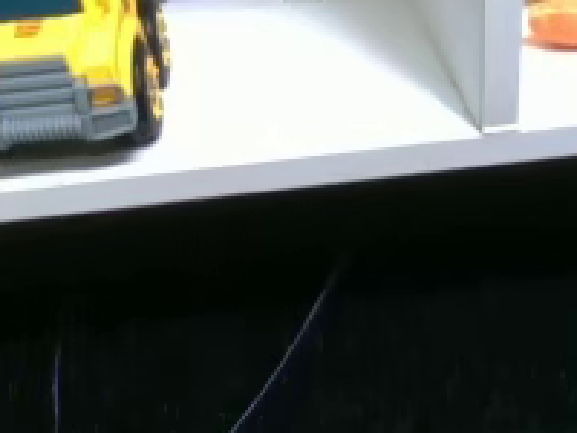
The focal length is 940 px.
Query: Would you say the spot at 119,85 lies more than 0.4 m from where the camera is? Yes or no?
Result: No.
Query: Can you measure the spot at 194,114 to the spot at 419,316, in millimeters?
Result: Approx. 119 mm.
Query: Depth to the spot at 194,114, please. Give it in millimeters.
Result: Approx. 332 mm.
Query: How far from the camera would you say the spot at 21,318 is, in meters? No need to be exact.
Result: Approx. 0.39 m.
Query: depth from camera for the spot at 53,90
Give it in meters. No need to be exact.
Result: Approx. 0.28 m.
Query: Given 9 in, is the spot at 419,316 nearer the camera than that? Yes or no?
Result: No.
